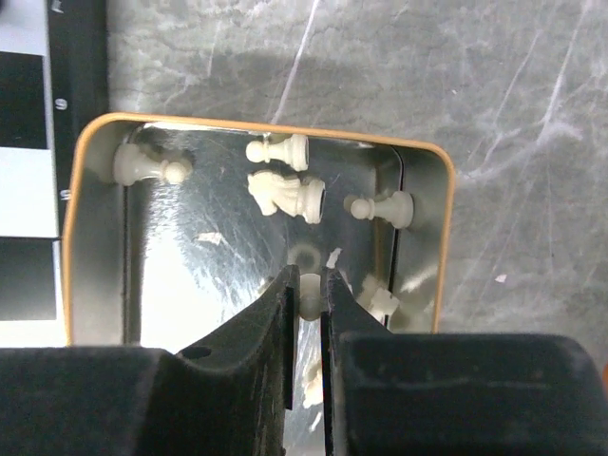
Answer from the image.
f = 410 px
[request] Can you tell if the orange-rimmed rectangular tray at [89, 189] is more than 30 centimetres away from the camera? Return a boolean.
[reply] false
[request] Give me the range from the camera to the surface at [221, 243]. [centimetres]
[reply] 17.8 centimetres
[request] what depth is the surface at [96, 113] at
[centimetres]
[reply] 15.2 centimetres
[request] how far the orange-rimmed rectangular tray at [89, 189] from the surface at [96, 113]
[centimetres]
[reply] 3.6 centimetres
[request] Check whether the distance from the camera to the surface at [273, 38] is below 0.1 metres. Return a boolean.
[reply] false
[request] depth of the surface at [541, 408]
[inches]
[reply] 1.2 inches
